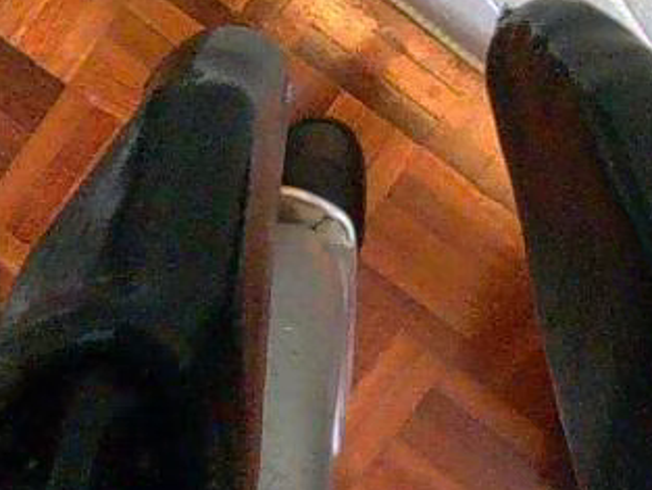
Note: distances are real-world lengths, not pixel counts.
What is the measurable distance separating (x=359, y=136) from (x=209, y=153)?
2.008 feet

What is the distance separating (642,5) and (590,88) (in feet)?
0.62

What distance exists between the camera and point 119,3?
672mm

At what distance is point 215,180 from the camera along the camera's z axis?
6.6 cm

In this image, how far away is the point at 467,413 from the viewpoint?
71.5 cm

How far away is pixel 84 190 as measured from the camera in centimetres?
6.9

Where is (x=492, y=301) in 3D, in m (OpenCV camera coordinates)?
(0.138, 0.047, 0.694)

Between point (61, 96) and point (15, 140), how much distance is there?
0.182 feet

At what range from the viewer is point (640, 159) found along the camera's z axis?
0.06 m

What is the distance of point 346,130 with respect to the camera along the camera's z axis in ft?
2.16

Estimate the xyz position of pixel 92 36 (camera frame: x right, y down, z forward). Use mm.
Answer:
(-191, -170, 680)

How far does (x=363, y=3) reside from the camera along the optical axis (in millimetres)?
650

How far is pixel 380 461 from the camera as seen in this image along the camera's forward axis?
0.73 m

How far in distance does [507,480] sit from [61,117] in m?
0.49

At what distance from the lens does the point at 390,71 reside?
0.66m

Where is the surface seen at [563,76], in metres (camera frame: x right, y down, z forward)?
(0.022, -0.016, 0.076)
